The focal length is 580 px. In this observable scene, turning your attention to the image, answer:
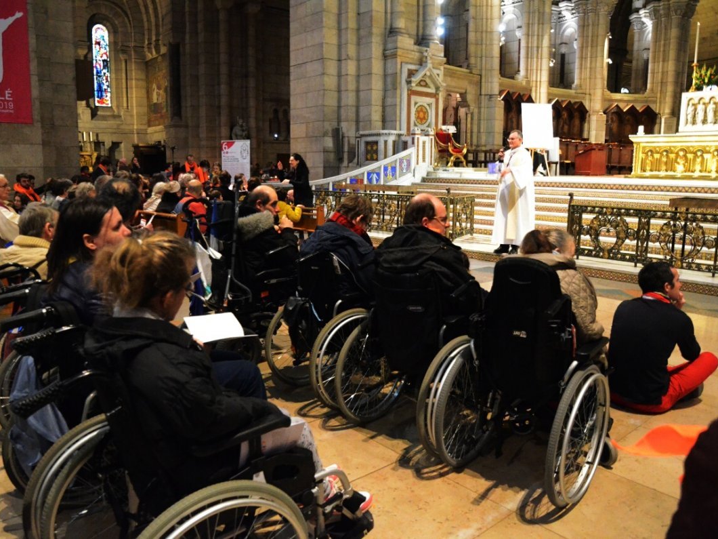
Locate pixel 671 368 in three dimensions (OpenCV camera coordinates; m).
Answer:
(2.13, 0.67, 3.95)

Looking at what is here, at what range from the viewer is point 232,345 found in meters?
4.20

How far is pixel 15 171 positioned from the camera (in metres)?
11.0

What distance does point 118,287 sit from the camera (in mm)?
1932

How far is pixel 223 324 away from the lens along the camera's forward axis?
2.60m

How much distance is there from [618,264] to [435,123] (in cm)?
940

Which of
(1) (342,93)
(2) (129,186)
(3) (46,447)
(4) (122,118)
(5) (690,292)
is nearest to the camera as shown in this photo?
(3) (46,447)

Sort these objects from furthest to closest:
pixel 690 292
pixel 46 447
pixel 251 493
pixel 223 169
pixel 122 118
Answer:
1. pixel 122 118
2. pixel 223 169
3. pixel 690 292
4. pixel 46 447
5. pixel 251 493

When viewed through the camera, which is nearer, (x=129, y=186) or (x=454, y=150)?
(x=129, y=186)

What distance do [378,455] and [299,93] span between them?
1414 cm

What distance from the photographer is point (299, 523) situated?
1949 mm

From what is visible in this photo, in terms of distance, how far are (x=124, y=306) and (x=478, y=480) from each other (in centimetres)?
203

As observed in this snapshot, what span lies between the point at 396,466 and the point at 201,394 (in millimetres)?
1690

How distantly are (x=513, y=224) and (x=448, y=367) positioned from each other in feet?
20.3

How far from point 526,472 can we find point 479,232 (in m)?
8.76

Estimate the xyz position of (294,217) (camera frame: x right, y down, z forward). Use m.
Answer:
(-0.88, -0.71, 7.81)

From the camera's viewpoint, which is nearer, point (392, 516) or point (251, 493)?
point (251, 493)

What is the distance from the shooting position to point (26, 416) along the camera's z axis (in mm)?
1882

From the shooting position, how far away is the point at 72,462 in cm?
200

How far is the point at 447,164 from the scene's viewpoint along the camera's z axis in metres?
17.1

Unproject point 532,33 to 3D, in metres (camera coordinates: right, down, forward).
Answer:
(6.70, -9.10, 22.28)

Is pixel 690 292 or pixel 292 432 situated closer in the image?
pixel 292 432

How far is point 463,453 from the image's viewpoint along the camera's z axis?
3.16m
